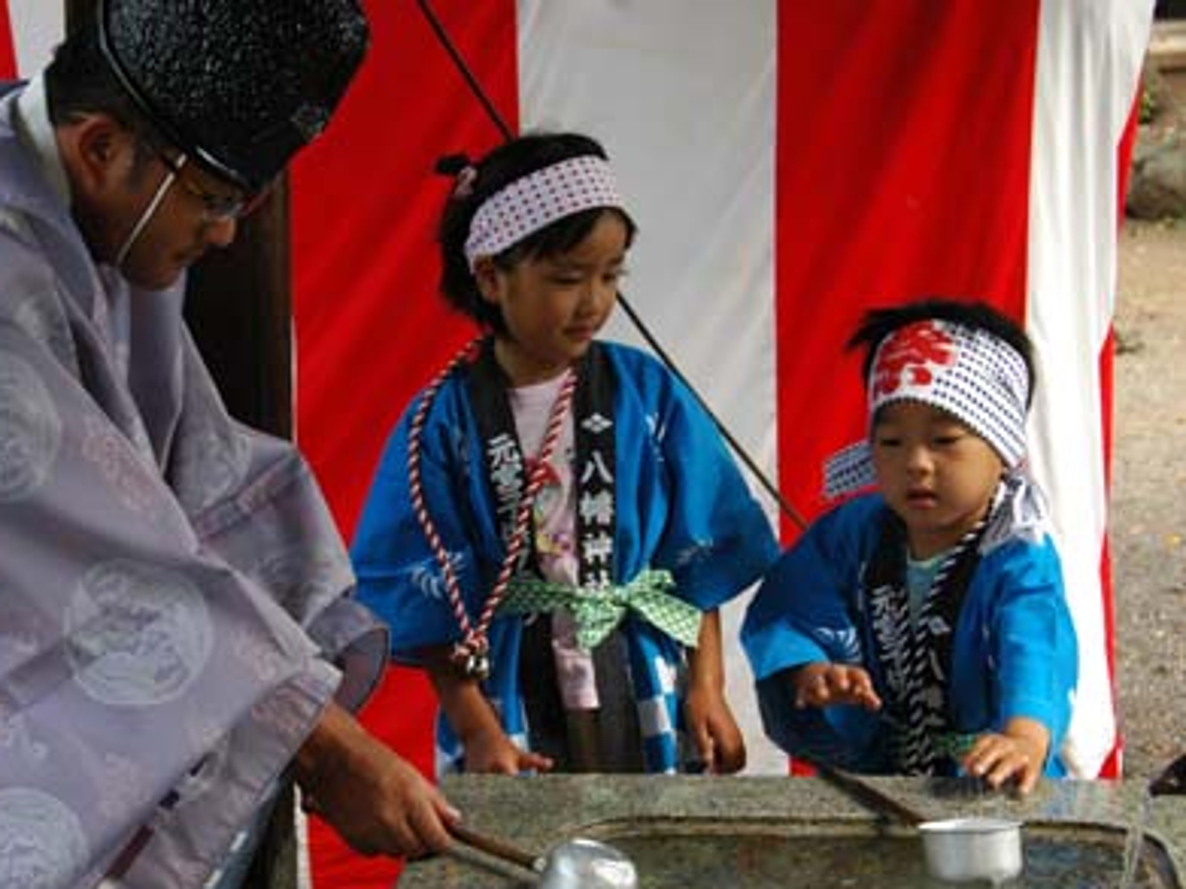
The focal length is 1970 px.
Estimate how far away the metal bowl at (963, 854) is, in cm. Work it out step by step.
Opposite edges: (922, 849), (1023, 849)
Actual span ≈ 11.0 cm
Span in the image = 1023 − 922 = 101 px
Depth = focal length × actual span / span in the image = 1970 × 11.0 / 101 = 214.6 cm
